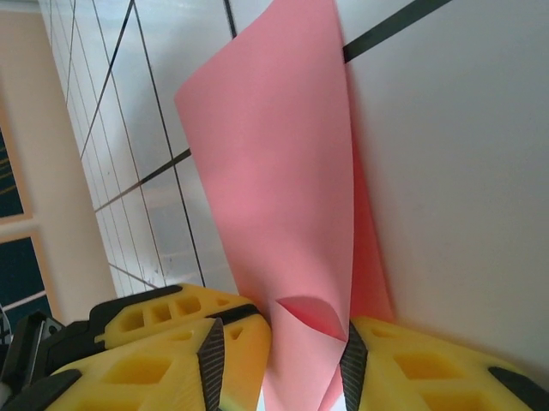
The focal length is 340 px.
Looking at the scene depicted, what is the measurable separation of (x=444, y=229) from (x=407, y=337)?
1.00 inches

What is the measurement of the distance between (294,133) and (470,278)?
0.206 ft

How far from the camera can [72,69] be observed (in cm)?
45.9

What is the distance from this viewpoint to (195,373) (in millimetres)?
65

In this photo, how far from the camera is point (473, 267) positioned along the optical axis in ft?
0.230

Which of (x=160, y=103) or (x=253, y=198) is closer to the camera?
(x=253, y=198)

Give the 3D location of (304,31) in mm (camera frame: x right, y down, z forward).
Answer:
(8, -49, 93)

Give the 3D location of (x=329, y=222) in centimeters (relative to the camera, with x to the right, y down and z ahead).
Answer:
(1.7, 0.4, 10.1)

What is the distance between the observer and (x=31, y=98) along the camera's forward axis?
0.624 m

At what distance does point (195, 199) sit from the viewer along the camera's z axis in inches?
7.54

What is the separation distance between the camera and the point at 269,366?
153mm

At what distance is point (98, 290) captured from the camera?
656mm

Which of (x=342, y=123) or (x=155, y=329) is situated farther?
(x=155, y=329)

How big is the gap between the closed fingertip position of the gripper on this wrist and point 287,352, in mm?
49

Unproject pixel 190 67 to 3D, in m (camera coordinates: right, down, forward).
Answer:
(-0.040, -0.067, 0.158)

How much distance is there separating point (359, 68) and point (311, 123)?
2.2 cm

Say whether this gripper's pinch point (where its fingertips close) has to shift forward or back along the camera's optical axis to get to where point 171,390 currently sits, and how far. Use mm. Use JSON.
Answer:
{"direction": "back", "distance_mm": 36}

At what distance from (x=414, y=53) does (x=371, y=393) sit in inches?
2.71

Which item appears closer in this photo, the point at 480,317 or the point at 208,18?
the point at 480,317

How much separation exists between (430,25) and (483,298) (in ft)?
0.186

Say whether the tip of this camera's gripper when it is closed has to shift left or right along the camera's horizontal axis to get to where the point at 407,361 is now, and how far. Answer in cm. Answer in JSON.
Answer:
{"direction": "right", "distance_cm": 2.6}

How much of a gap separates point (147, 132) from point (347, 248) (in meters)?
0.188

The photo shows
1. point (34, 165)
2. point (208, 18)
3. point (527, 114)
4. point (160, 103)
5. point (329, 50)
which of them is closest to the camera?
point (527, 114)

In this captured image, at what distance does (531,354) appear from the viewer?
0.065 m

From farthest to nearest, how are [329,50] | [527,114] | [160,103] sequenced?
1. [160,103]
2. [329,50]
3. [527,114]

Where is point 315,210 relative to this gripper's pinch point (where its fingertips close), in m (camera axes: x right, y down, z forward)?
(0.011, -0.034, 0.012)

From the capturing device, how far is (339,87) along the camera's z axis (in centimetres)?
8.8
